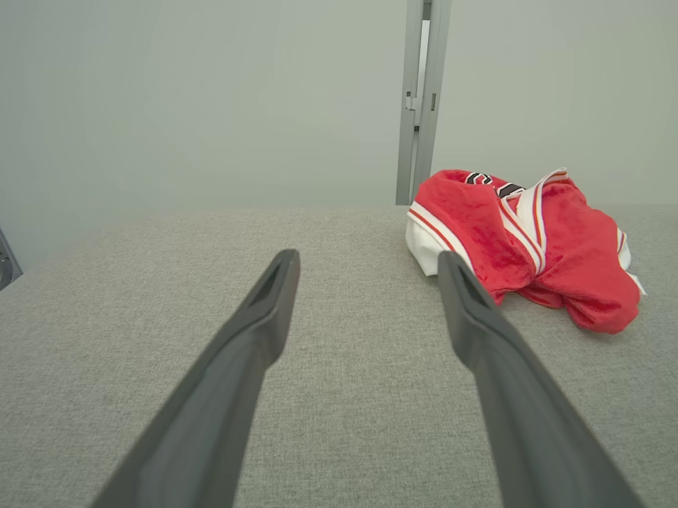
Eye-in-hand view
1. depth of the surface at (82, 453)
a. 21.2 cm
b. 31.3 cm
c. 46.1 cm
a
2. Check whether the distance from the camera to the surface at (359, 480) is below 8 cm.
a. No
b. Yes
a
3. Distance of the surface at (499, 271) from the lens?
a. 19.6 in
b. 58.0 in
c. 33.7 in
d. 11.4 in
d
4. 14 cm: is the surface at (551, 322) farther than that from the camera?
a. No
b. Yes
b
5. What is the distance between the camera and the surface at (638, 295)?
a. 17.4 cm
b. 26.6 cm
b
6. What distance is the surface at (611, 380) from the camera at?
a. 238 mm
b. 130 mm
a
